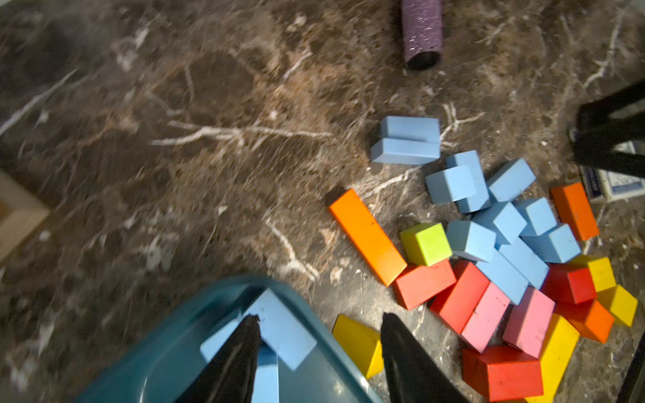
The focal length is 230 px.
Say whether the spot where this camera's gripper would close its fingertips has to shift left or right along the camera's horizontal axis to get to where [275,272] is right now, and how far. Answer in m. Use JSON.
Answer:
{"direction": "left", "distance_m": 0.038}

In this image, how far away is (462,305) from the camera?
0.221 m

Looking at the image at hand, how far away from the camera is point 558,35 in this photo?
1.045 ft

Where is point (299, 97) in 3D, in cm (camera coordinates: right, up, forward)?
(-1.9, 9.6, 23.8)

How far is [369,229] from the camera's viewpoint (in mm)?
216

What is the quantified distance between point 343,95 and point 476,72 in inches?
7.12

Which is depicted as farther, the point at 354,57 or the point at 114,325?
the point at 354,57

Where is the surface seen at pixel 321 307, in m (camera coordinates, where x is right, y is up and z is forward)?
(0.004, -0.098, 0.212)

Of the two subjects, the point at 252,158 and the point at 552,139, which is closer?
the point at 252,158

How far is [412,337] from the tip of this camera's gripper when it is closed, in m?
0.038

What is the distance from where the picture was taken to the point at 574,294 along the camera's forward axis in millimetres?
228

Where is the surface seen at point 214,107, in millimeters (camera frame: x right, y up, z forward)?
(-99, 80, 221)

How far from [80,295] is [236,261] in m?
0.121

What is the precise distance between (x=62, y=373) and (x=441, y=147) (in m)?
0.393

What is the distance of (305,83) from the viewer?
0.241 meters

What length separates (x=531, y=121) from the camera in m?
0.289

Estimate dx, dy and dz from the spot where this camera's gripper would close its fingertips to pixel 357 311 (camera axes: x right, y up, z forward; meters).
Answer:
(0.039, -0.054, 0.122)

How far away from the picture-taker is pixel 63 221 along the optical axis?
7.32 inches

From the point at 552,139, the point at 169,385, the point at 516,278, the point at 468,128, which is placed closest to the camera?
the point at 169,385

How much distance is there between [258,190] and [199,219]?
5.7cm

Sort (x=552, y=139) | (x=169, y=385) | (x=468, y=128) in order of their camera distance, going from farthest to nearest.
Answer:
(x=552, y=139) → (x=468, y=128) → (x=169, y=385)

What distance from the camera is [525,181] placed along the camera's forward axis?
25.5 centimetres

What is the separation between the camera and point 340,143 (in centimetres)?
23.9

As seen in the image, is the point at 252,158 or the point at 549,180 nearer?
the point at 252,158

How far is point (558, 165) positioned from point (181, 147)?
440mm

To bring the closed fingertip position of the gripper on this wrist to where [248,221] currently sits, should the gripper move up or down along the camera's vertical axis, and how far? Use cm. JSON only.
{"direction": "up", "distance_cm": 2.8}

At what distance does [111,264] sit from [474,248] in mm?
323
